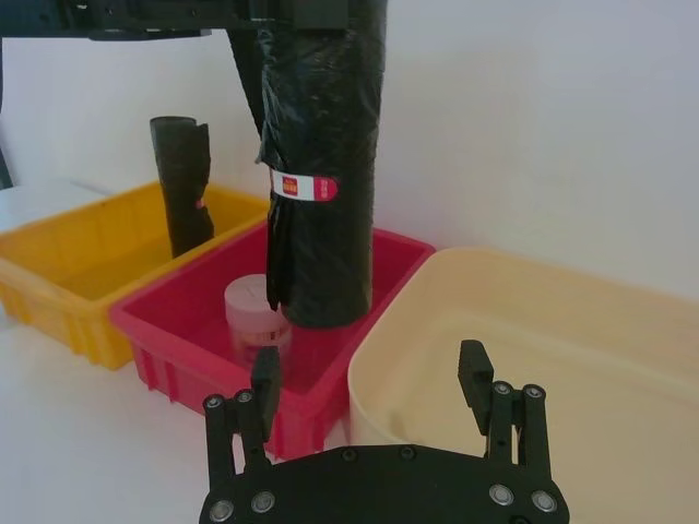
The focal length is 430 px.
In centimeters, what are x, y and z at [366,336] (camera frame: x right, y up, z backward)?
(1.0, -5.2, -29.8)

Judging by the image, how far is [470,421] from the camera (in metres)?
0.331

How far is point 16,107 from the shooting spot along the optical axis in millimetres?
753

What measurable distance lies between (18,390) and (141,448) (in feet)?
0.410

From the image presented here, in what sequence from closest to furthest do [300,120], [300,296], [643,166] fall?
[300,120], [300,296], [643,166]

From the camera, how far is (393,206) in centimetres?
47.8

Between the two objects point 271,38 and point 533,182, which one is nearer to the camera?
point 271,38

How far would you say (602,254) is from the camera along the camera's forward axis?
385 mm

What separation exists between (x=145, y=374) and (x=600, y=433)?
0.351 meters

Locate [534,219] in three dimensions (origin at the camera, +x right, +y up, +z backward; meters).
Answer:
(0.173, 0.040, -0.405)

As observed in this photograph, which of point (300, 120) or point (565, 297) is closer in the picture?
point (300, 120)

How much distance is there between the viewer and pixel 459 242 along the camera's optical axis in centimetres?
45.5

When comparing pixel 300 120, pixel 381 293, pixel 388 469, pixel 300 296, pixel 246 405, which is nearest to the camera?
pixel 388 469

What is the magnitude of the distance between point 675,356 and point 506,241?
17.4 centimetres

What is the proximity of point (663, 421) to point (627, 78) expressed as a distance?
26.6cm

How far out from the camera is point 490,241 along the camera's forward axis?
43.6cm

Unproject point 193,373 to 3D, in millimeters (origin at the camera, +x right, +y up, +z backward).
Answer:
(-103, -73, -280)

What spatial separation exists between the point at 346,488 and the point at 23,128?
3.104 feet

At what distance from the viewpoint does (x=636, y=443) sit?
1.027 feet

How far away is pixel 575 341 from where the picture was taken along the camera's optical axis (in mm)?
405

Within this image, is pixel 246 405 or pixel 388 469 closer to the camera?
pixel 388 469

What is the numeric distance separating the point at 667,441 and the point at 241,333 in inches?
12.77

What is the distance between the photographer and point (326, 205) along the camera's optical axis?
0.194 m
